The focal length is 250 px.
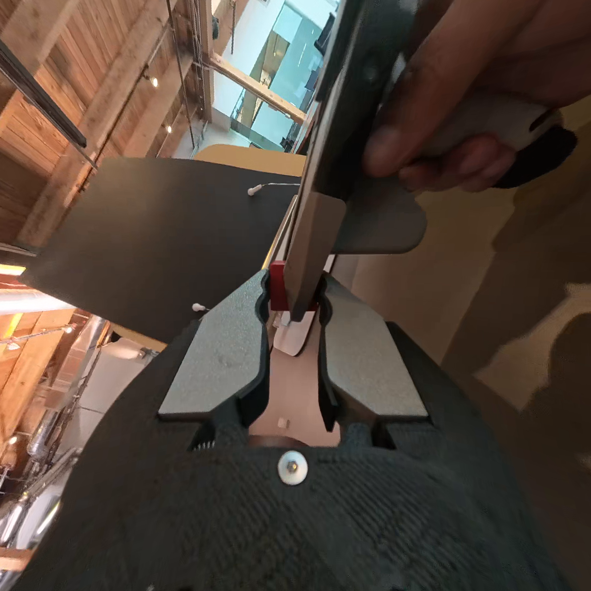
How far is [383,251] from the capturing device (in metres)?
0.115

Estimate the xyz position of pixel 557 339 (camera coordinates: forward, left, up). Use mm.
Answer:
(111, -117, -20)

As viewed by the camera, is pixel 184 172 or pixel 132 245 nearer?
pixel 132 245

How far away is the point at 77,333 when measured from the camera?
493.4cm

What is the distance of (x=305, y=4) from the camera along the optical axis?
482.8 cm

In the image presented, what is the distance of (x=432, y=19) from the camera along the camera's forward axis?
3.65 inches

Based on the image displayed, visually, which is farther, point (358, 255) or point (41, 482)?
point (41, 482)

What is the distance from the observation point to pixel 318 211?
9.5 cm

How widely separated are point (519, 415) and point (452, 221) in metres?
0.143

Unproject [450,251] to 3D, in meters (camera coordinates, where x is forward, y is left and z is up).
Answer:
(0.187, -0.117, 0.034)

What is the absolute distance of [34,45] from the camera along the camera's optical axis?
7.301ft

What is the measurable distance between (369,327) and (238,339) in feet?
0.156

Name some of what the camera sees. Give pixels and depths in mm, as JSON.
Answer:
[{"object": "cube", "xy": [277, 288], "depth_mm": 130}]

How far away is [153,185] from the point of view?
1.383 feet

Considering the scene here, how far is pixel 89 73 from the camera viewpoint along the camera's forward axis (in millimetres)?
3173

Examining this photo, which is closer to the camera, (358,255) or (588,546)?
(588,546)

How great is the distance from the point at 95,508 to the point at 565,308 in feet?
0.579

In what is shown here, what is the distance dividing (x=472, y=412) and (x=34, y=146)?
4509mm
